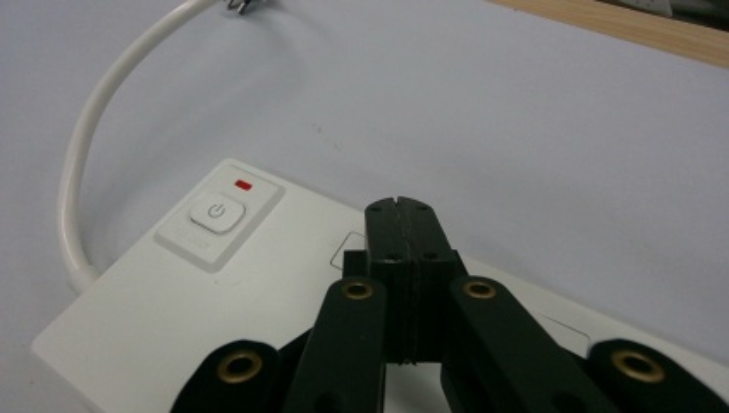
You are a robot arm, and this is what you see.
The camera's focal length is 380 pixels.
Please report the distance between the lens and the point at (327, 129).
19.1 cm
Please report the distance between the lens and the power button seen at (215, 212).
12.6 cm
Please report the distance between the lens and the point at (282, 298).
10.8 cm
